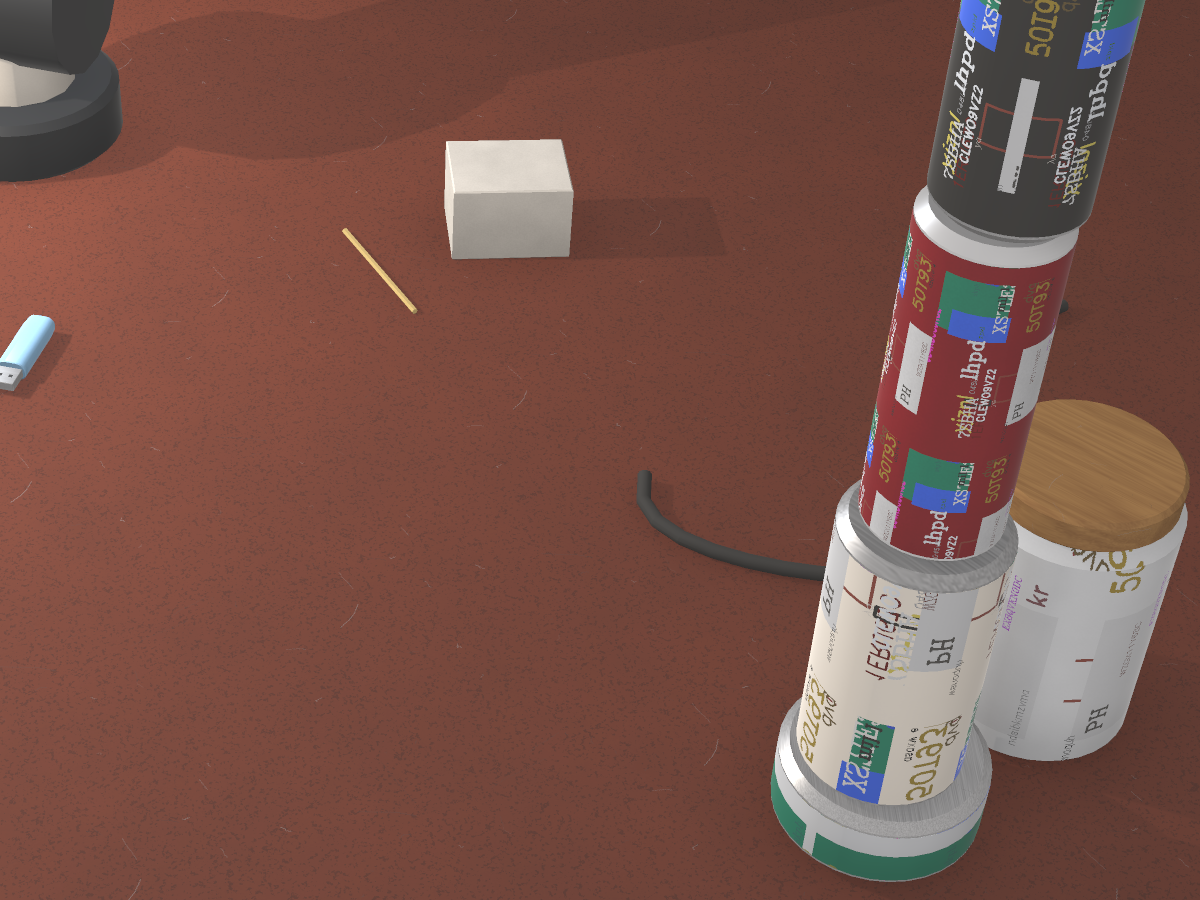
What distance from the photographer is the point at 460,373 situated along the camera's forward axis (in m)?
1.09

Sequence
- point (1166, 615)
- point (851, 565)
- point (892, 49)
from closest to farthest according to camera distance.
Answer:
point (851, 565), point (1166, 615), point (892, 49)

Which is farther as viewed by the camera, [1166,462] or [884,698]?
[1166,462]

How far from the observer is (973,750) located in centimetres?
86.8

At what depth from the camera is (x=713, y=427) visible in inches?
42.01

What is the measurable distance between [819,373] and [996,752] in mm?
257

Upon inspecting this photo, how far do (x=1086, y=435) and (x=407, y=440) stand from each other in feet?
1.10

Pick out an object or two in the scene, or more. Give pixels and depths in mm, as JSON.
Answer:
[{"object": "can", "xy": [897, 663], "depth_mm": 789}]

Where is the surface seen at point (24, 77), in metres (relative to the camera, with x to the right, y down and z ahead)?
(-0.307, -0.199, 1.171)

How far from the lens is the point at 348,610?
37.56 inches

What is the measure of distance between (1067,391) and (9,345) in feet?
1.72

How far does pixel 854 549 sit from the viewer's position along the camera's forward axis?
0.78 meters

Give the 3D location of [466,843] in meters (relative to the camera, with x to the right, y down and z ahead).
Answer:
(-0.052, 0.154, 0.860)

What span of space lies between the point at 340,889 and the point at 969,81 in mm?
393

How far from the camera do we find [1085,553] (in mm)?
837

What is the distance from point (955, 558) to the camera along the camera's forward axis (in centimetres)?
76.4

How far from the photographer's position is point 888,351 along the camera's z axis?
737 mm

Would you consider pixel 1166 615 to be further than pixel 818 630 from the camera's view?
Yes
